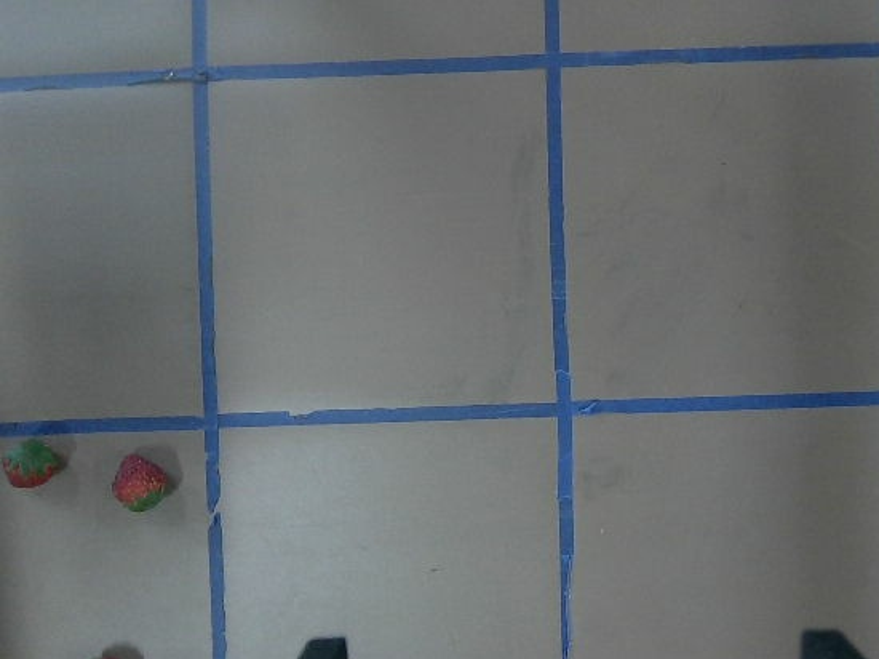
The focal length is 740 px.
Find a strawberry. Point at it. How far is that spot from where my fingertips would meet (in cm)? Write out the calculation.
Where the fingertips would meet: at (569, 652), depth ~ 16.0 cm
Strawberry: at (29, 463), depth ~ 48.5 cm
Ahead = object depth - fingertip depth = 48.5 - 16.0 = 32.5 cm
Right of the fingertips ~ -33.0 cm
Down from the fingertips ~ -0.6 cm
Total distance = sqrt(ahead**2 + right**2 + down**2) = sqrt(32.5**2 + (-33.0)**2 + (-0.6)**2) = 46.3 cm
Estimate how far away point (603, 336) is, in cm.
50.9
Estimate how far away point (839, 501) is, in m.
0.511
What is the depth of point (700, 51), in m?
0.503
